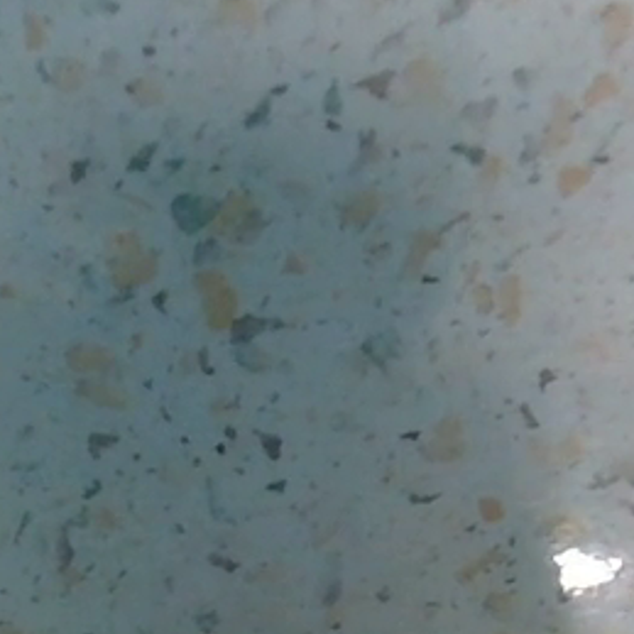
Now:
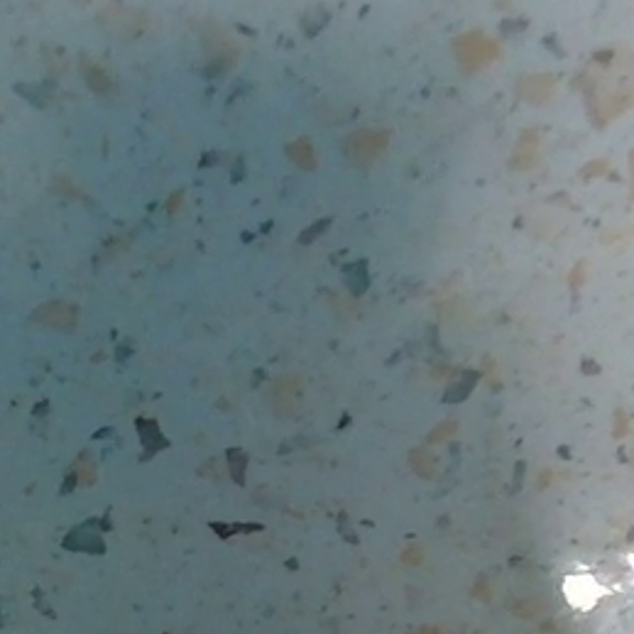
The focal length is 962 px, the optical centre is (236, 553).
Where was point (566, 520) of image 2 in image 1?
out of view
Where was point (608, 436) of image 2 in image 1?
[20, 46]
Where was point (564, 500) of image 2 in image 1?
out of view
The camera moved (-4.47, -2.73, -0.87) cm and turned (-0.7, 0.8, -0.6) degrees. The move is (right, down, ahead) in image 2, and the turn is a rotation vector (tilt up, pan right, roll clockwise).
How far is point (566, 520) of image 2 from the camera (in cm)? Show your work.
In image 1: out of view, so can't triangulate
Estimated depth ~ 7.7 cm
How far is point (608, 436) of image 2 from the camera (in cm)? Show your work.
In image 1: (20, 46)
Lens distortion: small
Without the rotation = (20, 46) rotated by (0.7, -0.8, 0.6) degrees = (10, 27)
Parallax in x = 10 - 608 = -598 px
Pixels from centre = 10 - 236 = -226 px
Depth = (focal length * move right - pixels from centre * move ahead) / parallax = (962 * (-4.47) - (-226) * (-0.87)) / (-598) = (-4300.14 - 196.62) / (-598) = -4496.76 / (-598) = 7.5 cm
